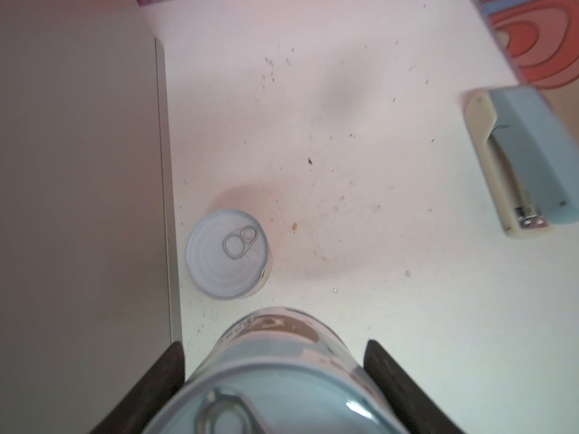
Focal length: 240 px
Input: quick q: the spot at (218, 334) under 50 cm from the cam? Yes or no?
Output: Yes
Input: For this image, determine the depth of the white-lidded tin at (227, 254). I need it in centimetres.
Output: It's about 21.0 cm away.
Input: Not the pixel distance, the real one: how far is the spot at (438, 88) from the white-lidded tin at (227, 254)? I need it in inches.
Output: Straight line: 13.0 in.
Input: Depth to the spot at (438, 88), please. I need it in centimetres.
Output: It's roughly 33.0 cm from the lens.
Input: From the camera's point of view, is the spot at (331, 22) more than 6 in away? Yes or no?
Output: Yes
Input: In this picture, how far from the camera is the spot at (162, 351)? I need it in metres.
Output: Close to 0.212 m.
